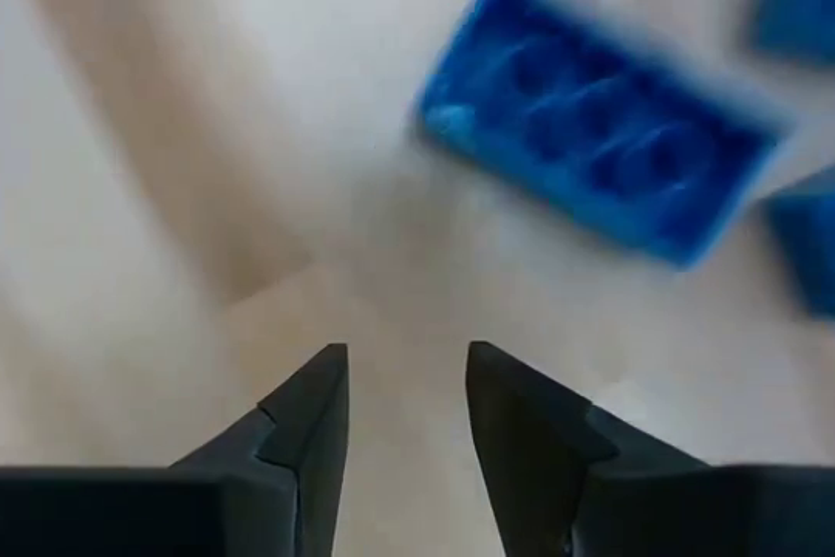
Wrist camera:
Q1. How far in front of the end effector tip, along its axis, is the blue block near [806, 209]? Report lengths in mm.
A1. About 17 millimeters, forward only.

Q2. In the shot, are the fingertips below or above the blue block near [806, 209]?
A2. The fingertips appear below the blue block near [806, 209] in the shot.

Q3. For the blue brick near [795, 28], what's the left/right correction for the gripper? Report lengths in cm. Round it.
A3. Roughly 9 centimeters to the right.

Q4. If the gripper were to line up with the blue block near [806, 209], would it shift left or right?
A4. For the blue block near [806, 209], it's right.

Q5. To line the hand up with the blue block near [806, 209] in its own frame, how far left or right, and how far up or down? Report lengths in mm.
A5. Move the gripper 92 millimeters to the right and 31 millimeters up.

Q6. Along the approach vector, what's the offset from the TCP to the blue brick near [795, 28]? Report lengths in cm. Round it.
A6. Estimated 3 centimeters.

